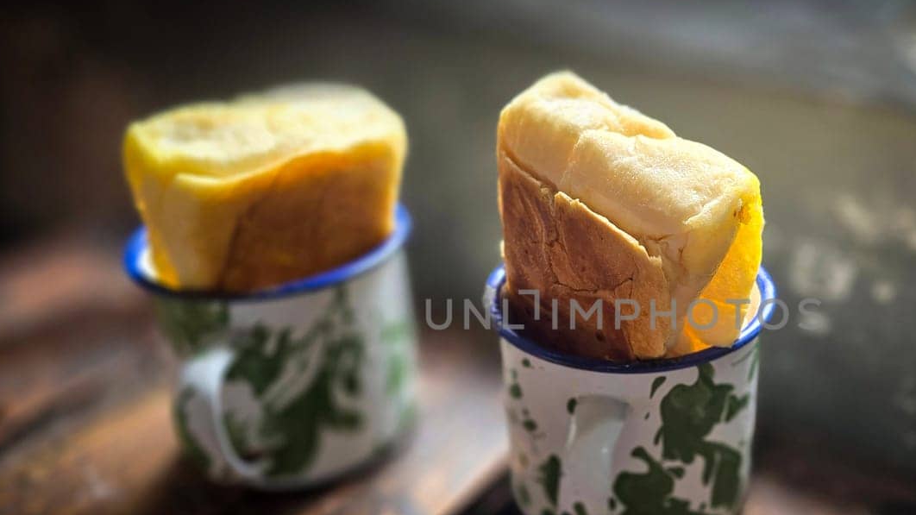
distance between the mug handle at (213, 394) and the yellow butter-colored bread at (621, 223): 0.15 meters
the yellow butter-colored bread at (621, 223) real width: 0.07 meters
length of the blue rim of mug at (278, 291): 0.09 meters
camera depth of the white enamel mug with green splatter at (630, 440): 0.36 meters
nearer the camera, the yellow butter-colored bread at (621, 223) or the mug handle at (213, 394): the yellow butter-colored bread
